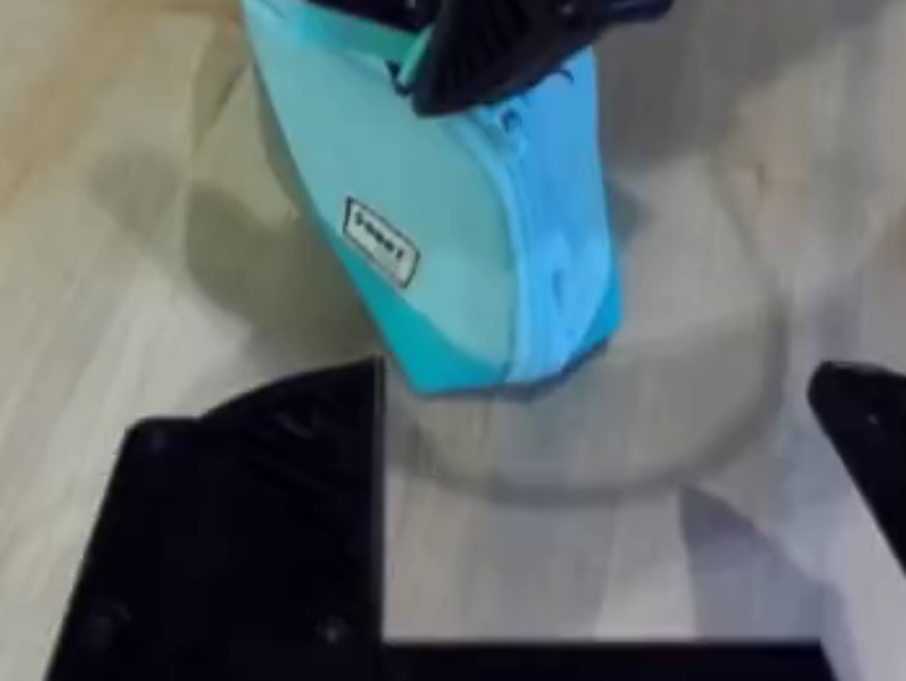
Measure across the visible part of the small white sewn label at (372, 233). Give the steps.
Physical size ≈ 2.8 cm
Edge pixels: (346, 208), (413, 274)
Apparent size = √((413 − 346)² + (274 − 208)²) = 94 px
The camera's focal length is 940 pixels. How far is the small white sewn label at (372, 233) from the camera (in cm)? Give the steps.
Distance = focal length × physical size ÷ apparent size = 940 × 2.8 ÷ 94 = 28.0 cm
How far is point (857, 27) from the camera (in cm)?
39.8
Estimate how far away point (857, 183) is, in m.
0.360
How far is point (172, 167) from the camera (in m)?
0.364
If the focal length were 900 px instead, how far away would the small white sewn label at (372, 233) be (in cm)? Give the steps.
Distance = focal length × physical size ÷ apparent size = 900 × 2.8 ÷ 94 = 26.8 cm
